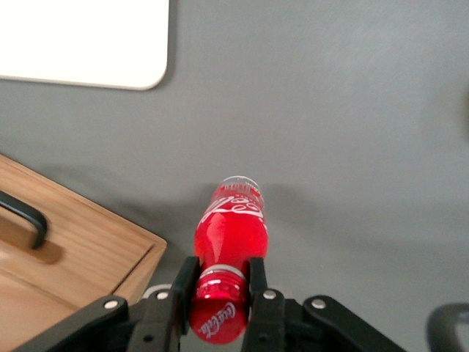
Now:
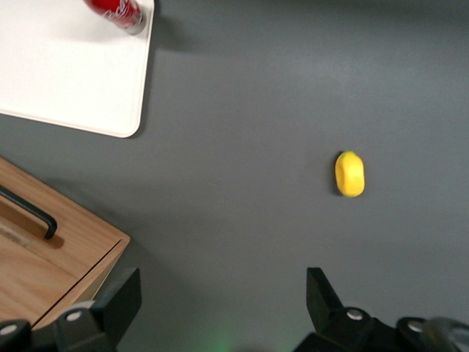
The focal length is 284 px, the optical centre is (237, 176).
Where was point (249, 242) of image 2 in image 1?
[341, 233]
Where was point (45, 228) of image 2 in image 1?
[32, 232]
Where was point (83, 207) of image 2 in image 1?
[96, 202]
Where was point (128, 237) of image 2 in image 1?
[163, 241]
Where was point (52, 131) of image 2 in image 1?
[41, 94]
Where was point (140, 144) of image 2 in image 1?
[168, 98]
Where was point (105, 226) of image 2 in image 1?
[128, 227]
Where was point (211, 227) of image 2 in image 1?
[283, 215]
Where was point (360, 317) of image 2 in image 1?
on the gripper
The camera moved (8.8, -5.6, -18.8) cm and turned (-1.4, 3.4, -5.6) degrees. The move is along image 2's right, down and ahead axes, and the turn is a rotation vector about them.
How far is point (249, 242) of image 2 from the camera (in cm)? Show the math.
Match in image 1: (341, 233)
Lens distortion: small
Without the rotation = (341, 233) rotated by (1.4, -3.4, 5.6) degrees = (316, 234)
Parallax in x = 316 - 249 = 67 px
Pixels from centre = 316 - 237 = 79 px
Depth = (focal length × move right - pixels from centre × move ahead) / parallax = (284 × 8.8 - 79 × (-18.8)) / 67 = (2499.2 - (-1485.2)) / 67 = 3984.4 / 67 = 59.5 cm
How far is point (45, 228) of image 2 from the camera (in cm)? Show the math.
Match in image 1: (32, 232)
Lens distortion: small
Without the rotation = (32, 232) rotated by (1.4, -3.4, 5.6) degrees = (2, 205)
Parallax in x = 2 - 45 = -43 px
Pixels from centre = 2 - 237 = -235 px
Depth = (focal length × move right - pixels from centre × move ahead) / parallax = (284 × 8.8 - (-235) × (-18.8)) / (-43) = (2499.2 - 4418) / (-43) = -1918.8 / (-43) = 44.6 cm
